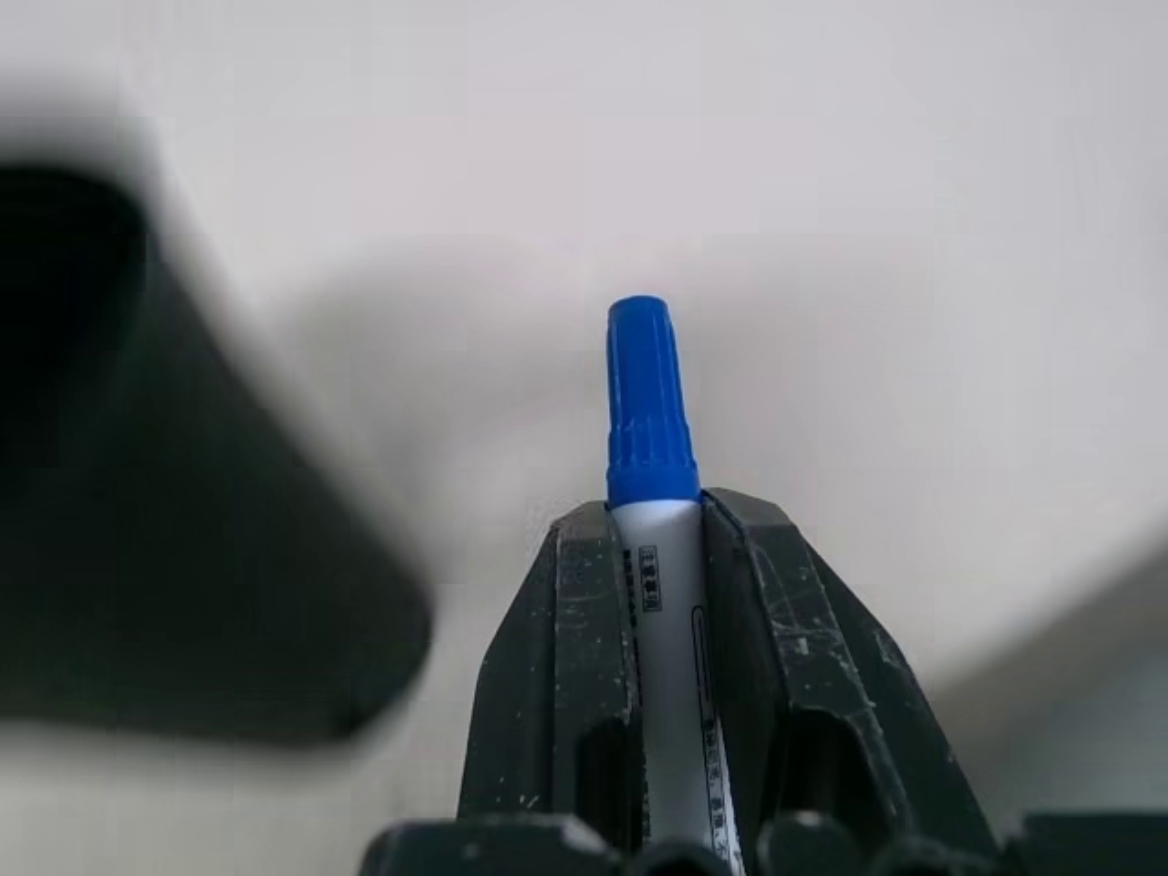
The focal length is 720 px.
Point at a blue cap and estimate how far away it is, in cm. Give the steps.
Location: (648, 402)
Endpoints: (610, 403), (683, 397)
Apparent span = sqrt((683 - 610)^2 + (403 - 397)^2) = 73 px
Real span: about 1.0 cm
Distance = focal length * real span / apparent span = 720 * 1.0 / 73 = 9.9 cm
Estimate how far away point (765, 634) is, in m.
0.068
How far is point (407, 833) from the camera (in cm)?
4.9
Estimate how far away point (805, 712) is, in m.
0.060
